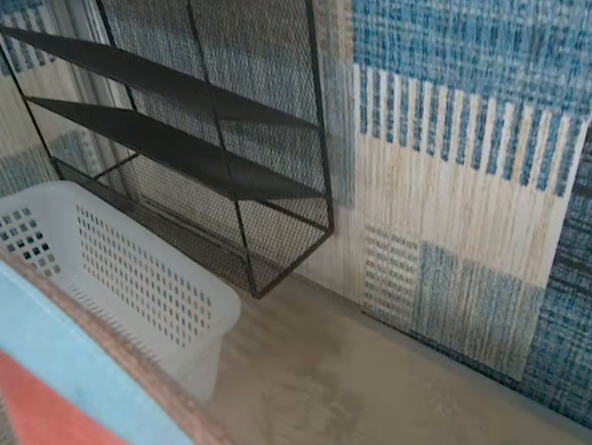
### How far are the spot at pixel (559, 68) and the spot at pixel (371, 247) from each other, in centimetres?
26.1cm.

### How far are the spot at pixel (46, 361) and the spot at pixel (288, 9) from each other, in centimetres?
44.6cm.

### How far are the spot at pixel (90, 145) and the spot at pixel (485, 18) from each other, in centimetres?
61.6cm.

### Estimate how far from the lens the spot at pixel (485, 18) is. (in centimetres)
39.9cm.

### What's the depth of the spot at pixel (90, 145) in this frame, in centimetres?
84.0cm.

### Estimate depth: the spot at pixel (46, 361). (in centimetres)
13.6cm.

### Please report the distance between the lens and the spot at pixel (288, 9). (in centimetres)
52.4cm.

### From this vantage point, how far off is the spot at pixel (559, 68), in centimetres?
37.6cm.

